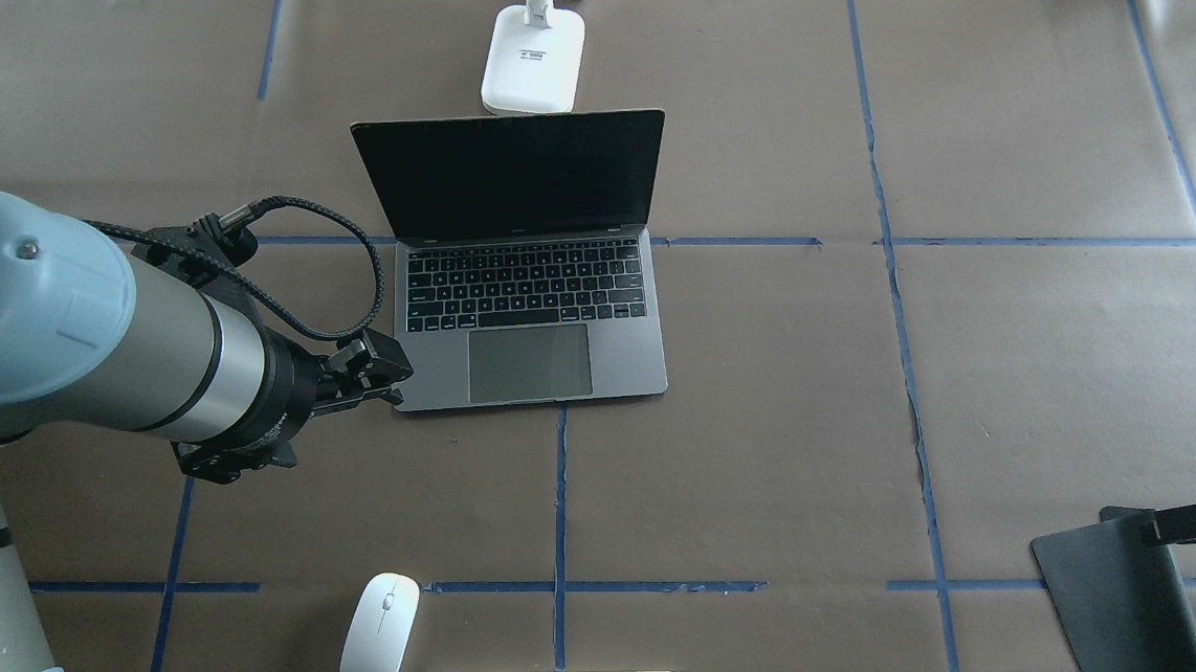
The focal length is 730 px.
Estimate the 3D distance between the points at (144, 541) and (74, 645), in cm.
11.2
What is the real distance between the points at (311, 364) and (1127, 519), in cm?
84.6
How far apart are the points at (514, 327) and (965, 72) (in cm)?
70.3
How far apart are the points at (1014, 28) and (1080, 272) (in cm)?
37.5
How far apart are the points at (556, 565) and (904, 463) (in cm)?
39.4
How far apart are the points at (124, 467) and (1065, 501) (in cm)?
101.9
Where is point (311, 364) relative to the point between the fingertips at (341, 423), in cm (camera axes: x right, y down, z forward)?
1.8, -5.0, -11.3
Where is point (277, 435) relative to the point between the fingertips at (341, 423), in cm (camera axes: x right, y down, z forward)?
0.7, -1.0, -13.6
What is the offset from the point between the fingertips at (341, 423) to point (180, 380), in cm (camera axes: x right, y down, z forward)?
0.3, -4.9, -23.0
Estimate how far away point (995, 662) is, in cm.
73.7
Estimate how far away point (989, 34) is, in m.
1.022
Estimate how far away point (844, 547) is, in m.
0.773
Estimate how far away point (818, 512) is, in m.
0.789
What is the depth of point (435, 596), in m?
0.753
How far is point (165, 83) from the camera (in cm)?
97.5
